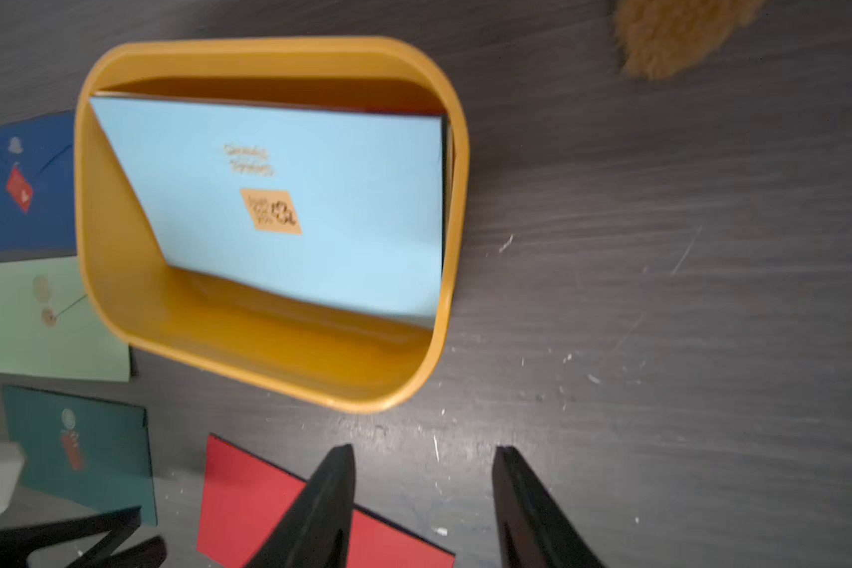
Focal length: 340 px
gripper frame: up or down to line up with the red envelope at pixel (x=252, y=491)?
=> down
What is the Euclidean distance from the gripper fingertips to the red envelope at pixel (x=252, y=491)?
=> around 27.5 centimetres
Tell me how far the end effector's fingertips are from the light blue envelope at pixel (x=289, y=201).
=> around 15.4 centimetres
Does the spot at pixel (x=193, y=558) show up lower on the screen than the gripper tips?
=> yes
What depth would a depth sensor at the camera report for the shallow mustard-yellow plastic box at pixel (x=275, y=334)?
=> around 22.5 centimetres
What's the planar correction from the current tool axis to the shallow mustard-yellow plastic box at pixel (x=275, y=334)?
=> left by 10.7 centimetres; down by 4.9 centimetres
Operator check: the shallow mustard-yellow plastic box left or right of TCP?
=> left
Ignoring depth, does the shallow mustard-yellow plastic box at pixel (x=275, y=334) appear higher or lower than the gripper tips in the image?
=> higher
